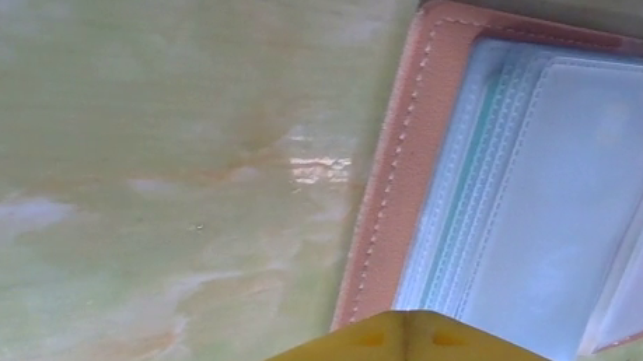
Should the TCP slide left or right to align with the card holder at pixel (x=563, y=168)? right
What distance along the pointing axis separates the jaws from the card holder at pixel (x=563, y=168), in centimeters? 3.6 centimeters
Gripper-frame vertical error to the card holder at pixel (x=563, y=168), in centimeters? up 0.6 centimeters
